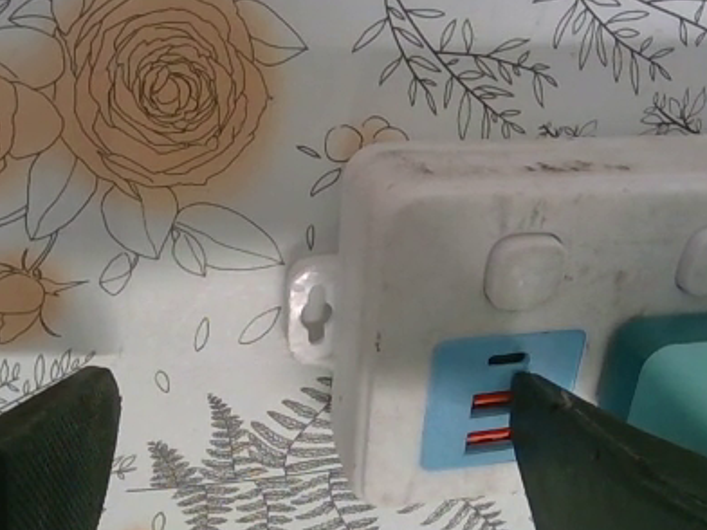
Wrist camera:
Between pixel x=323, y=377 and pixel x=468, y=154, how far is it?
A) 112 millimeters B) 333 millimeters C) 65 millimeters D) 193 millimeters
C
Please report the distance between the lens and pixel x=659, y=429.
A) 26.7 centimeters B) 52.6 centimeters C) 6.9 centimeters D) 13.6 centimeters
D
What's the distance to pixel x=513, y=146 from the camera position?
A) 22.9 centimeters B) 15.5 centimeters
B
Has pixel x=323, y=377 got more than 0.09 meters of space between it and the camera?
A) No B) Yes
B
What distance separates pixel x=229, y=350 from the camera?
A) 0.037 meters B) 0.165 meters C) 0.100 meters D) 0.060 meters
B
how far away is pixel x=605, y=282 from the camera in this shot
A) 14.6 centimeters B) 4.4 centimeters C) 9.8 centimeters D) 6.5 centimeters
A
